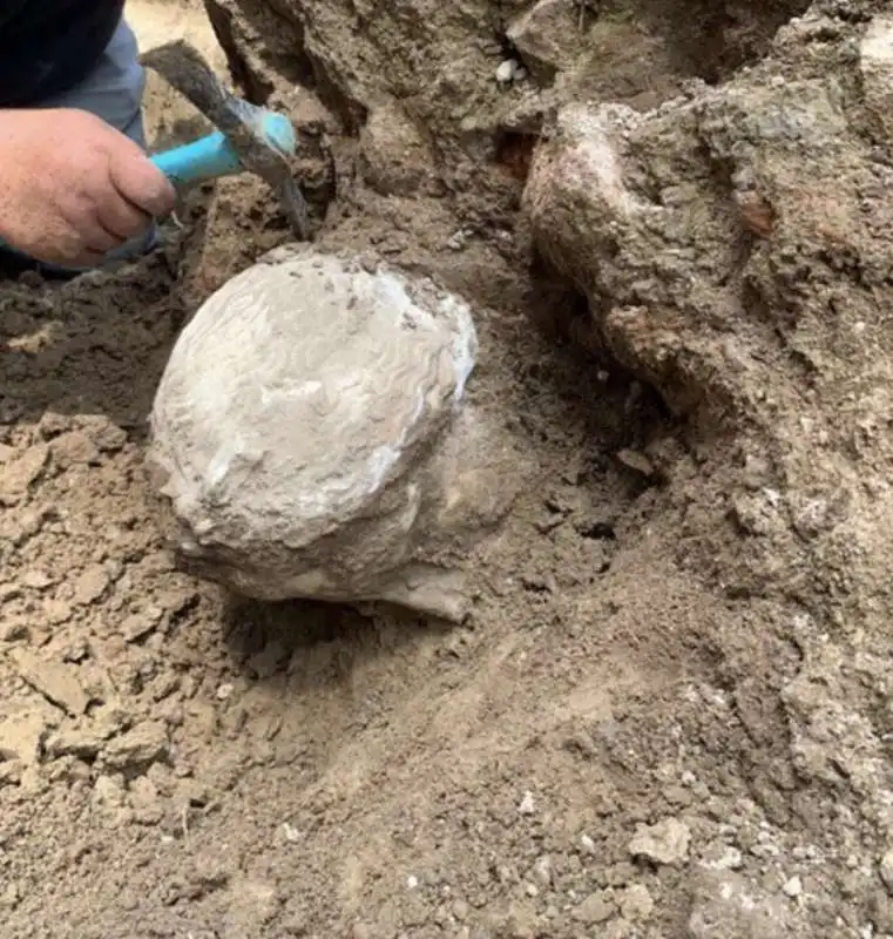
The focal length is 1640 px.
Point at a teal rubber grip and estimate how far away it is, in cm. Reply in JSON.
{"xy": [222, 152], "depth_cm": 122.8}
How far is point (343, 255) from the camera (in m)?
1.194
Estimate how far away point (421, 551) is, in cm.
117.2
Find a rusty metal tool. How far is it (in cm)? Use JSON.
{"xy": [230, 136], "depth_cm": 118.4}
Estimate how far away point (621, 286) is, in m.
1.097
